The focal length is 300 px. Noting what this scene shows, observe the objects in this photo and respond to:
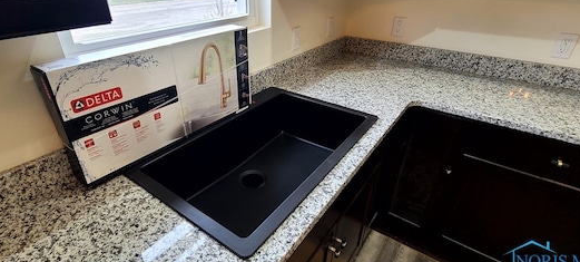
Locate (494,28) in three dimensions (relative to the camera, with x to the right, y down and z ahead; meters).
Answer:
(1.00, -0.51, 1.57)

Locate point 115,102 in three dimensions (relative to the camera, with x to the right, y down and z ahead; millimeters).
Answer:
(-449, -74, 731)

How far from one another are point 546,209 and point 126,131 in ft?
5.14

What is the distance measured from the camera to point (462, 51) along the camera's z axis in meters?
1.69

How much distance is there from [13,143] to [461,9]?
192 cm

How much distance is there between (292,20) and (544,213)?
1335 mm

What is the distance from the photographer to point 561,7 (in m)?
1.42

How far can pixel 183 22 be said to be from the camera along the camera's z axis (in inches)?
41.0

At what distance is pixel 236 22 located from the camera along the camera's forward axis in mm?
1248

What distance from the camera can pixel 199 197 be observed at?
3.39ft

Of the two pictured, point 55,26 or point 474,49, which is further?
point 474,49

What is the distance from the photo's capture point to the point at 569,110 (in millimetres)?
1288

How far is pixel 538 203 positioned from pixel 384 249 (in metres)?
0.73

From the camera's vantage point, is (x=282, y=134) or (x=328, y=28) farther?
(x=328, y=28)

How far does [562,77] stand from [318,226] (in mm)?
1458

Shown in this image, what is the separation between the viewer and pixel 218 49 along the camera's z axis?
3.23ft

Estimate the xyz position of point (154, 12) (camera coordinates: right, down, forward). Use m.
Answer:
(-0.45, -0.39, 0.95)

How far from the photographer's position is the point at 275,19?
1347mm

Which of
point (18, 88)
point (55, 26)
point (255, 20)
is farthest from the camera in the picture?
point (255, 20)

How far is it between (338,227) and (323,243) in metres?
0.13

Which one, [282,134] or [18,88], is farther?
[282,134]

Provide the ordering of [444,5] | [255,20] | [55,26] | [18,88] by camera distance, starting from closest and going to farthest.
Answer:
[55,26]
[18,88]
[255,20]
[444,5]

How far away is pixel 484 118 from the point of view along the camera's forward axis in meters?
1.22
